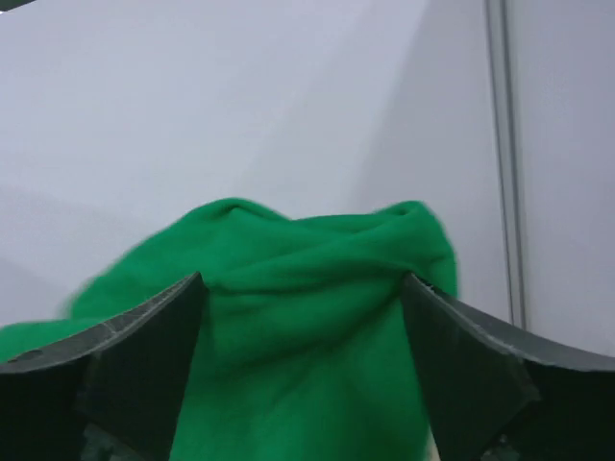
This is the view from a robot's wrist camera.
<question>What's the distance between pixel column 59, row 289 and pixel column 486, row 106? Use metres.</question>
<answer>About 0.849 m.</answer>
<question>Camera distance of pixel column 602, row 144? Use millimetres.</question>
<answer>The camera is 438 mm from pixel column 602, row 144.</answer>
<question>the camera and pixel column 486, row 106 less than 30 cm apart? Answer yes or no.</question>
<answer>No</answer>
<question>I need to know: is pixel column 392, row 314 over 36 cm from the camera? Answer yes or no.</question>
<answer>No</answer>
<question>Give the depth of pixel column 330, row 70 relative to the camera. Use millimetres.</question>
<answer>Close to 556 mm.</answer>
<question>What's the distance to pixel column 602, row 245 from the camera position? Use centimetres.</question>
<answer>Around 47.8 cm.</answer>
